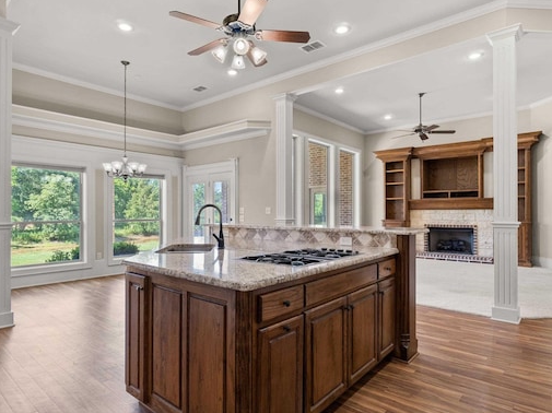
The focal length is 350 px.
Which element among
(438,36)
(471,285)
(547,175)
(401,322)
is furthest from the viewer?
(547,175)

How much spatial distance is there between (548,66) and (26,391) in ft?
24.7

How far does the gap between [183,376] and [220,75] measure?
5.19 m

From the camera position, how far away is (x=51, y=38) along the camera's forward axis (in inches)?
183

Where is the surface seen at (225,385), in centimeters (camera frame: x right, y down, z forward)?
(-24, 85, 166)

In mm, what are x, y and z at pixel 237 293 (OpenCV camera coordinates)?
(-178, 404, 1618)

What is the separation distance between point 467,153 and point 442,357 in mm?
6563

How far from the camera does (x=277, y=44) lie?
4.78 m

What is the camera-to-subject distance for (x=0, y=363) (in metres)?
2.86

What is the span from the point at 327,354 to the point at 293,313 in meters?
0.46

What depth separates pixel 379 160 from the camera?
9560 mm

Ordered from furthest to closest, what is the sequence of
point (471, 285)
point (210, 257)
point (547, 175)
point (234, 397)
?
point (547, 175), point (471, 285), point (210, 257), point (234, 397)

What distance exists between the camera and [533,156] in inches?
295

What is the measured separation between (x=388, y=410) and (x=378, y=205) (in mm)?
7760

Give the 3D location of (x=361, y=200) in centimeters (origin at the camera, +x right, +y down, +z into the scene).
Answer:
(237, -17, 969)

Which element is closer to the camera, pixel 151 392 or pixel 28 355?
pixel 151 392

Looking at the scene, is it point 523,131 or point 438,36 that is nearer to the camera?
point 438,36

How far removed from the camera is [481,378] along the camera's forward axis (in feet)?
8.63

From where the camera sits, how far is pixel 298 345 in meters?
1.89

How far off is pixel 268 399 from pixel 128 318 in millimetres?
1110

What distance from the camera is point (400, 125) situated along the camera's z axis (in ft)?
29.9

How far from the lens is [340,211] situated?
376 inches

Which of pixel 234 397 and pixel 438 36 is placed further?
pixel 438 36
